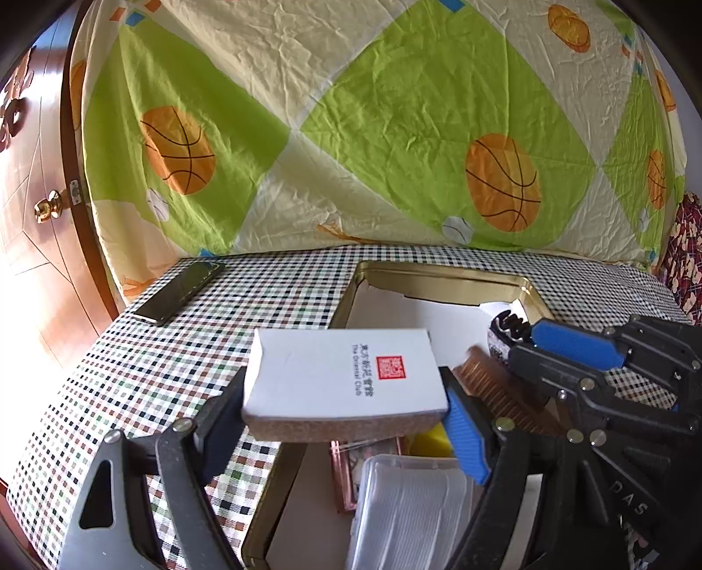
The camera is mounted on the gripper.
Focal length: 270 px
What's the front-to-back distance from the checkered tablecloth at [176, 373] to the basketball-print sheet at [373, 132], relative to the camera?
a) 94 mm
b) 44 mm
a)
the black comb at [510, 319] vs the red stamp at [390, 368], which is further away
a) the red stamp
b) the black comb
b)
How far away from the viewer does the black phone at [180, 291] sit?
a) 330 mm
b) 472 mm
a)
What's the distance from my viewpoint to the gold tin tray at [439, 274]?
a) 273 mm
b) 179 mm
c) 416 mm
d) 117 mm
a)
